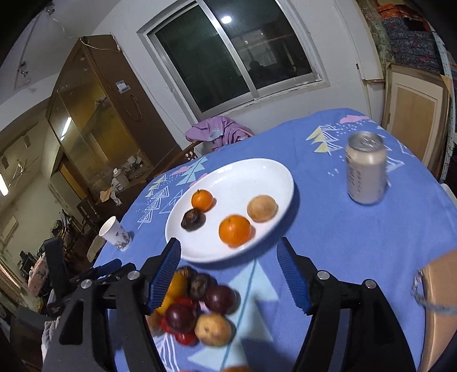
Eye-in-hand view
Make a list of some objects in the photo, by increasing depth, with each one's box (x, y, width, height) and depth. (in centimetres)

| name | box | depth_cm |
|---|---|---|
| brown round fruit | [195, 313, 37, 34] | 15.1 |
| red fruit | [175, 333, 23, 13] | 15.7 |
| silver beverage can | [346, 131, 41, 74] | 16.1 |
| red fruit | [160, 317, 16, 17] | 17.9 |
| brown round fruit | [145, 311, 19, 25] | 18.7 |
| red fruit | [175, 297, 24, 13] | 19.6 |
| dark brown dried fruit | [189, 273, 28, 27] | 21.7 |
| dark brown dried fruit | [177, 266, 21, 16] | 24.3 |
| brown round fruit | [247, 195, 31, 28] | 25.7 |
| dark brown dried fruit | [181, 208, 24, 23] | 32.5 |
| white paper cup | [99, 216, 33, 35] | 38.2 |
| white plate | [165, 159, 129, 104] | 39.0 |
| purple cloth | [185, 116, 69, 35] | 107.1 |

